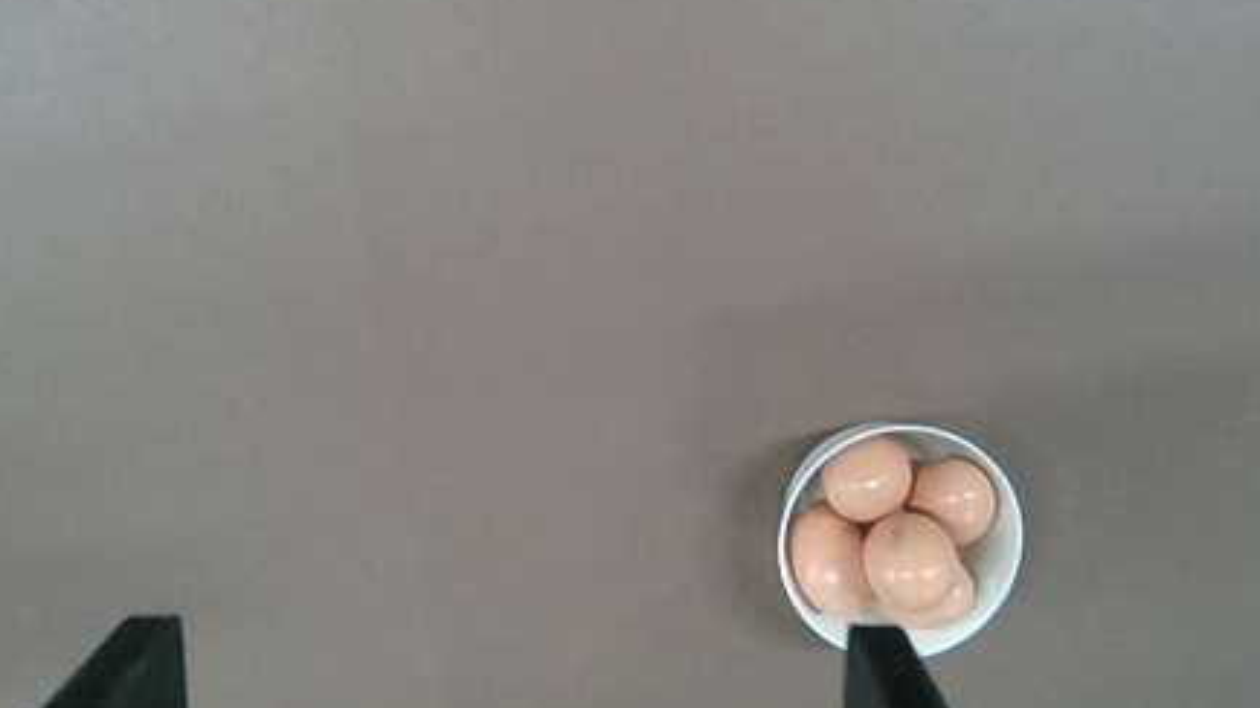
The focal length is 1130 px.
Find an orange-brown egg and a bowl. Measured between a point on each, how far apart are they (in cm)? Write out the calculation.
Orange-brown egg: at (828, 546), depth ≈ 53.3 cm
Bowl: at (994, 555), depth ≈ 53.6 cm
Gap in the image plane ≈ 8.0 cm
Depth gap = 53.6 - 53.3 = 0.3 cm
Straight-line distance = sqrt(gap in the image plane^2 + depth gap^2) = sqrt(8.0^2 + 0.3^2) = 8.0 cm
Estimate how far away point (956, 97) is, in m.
0.552
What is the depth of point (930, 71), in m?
0.550
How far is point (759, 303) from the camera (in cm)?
56.3
